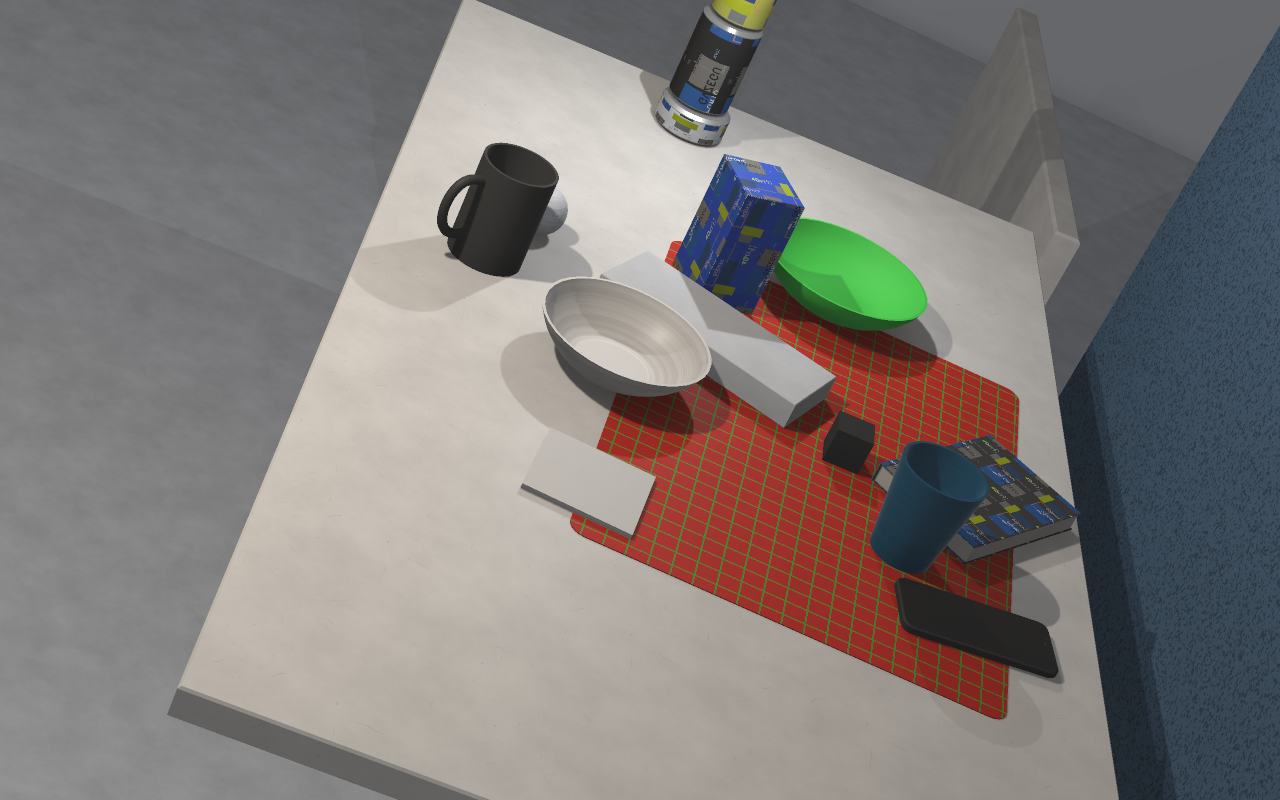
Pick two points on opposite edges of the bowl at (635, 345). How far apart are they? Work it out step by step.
True span ≈ 16.7 cm
Edge pixels: (542, 299), (701, 378)
Span in pixels = sqrt((701 - 542)^2 + (378 - 299)^2) = 178 px
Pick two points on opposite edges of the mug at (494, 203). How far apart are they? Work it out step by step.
True span ≈ 12.8 cm
Edge pixels: (467, 265), (519, 146)
Span in pixels = sqrt((519 - 467)^2 + (265 - 146)^2) = 130 px
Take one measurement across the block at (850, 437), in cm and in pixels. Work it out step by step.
True span ≈ 5.1 cm
Edge pixels: (838, 466), (859, 418)
Span in pixels = sqrt((859 - 838)^2 + (466 - 418)^2) = 52 px
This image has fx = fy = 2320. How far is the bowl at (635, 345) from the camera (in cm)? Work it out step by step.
Distance from the camera = focal length * true span / span in pixels = 2320 * 16.7 / 178 = 217.7 cm
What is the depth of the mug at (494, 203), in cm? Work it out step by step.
Distance from the camera = focal length * true span / span in pixels = 2320 * 12.8 / 130 = 228.4 cm
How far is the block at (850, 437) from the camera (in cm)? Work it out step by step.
Distance from the camera = focal length * true span / span in pixels = 2320 * 5.1 / 52 = 227.5 cm
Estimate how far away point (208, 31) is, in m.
4.11
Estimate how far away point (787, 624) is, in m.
1.95
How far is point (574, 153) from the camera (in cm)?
253.7
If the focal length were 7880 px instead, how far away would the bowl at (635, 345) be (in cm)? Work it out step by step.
Distance from the camera = focal length * true span / span in pixels = 7880 * 16.7 / 178 = 739.3 cm
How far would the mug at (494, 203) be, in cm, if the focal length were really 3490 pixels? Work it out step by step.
Distance from the camera = focal length * true span / span in pixels = 3490 * 12.8 / 130 = 343.6 cm
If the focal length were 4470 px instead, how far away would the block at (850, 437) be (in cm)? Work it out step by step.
Distance from the camera = focal length * true span / span in pixels = 4470 * 5.1 / 52 = 438.4 cm
